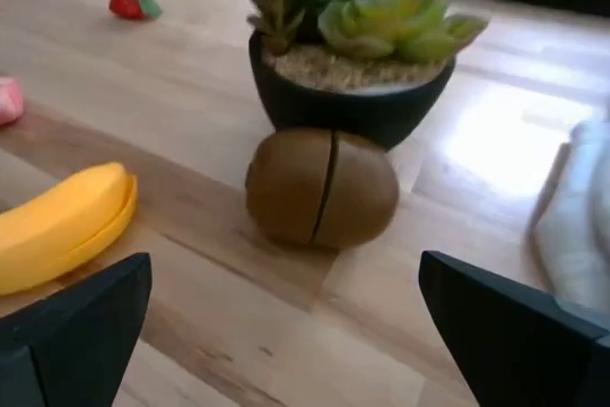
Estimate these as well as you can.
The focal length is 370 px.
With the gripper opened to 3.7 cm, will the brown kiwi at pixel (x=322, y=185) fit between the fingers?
no

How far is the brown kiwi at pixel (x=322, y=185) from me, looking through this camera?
~14.3 cm

